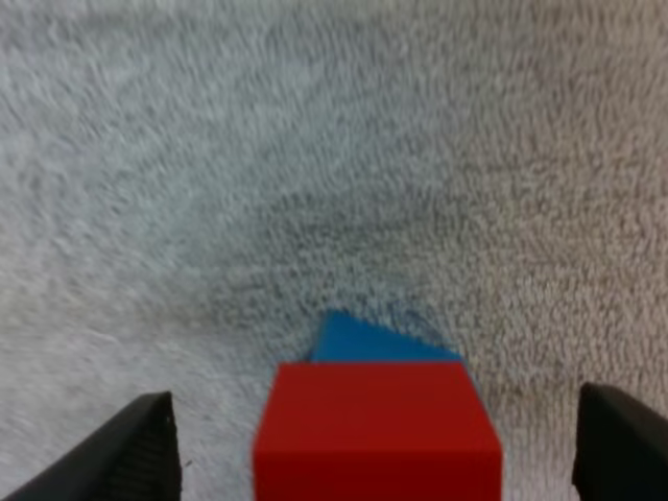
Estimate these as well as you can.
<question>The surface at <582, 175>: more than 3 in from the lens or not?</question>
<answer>Yep</answer>
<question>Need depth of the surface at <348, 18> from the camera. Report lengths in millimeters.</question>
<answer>I'd say 154 mm.</answer>
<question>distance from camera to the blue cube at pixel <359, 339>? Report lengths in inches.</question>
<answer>I'd say 6.6 in.</answer>
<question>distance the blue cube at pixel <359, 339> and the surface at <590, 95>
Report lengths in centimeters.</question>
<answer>Best guess: 8.4 cm.</answer>
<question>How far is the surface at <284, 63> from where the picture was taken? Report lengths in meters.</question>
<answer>About 0.157 m from the camera.</answer>
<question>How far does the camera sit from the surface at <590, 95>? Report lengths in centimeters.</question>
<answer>Estimated at 15.7 cm.</answer>
